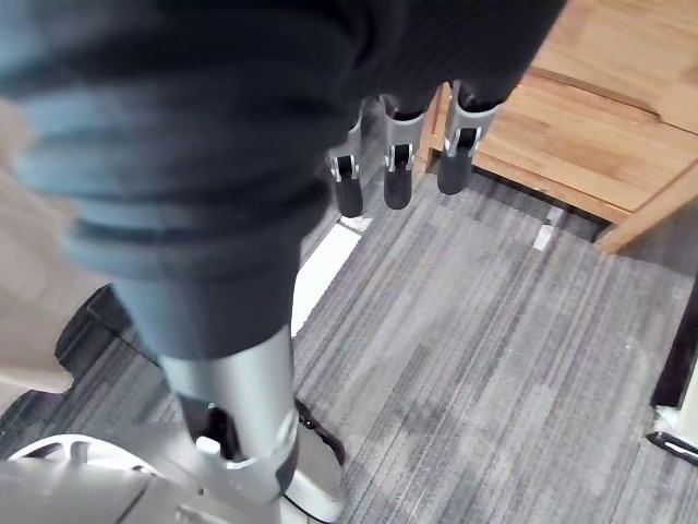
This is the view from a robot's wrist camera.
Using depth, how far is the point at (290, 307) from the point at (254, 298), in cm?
Approx. 1.4 cm.

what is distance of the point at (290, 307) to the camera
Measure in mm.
Approx. 87 mm.

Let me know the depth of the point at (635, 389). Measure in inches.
Approx. 22.4 in.

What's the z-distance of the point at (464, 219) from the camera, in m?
Approx. 0.718 m.

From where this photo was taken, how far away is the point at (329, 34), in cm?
Approx. 5.0 cm.

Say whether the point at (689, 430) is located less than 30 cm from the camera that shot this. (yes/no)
No.

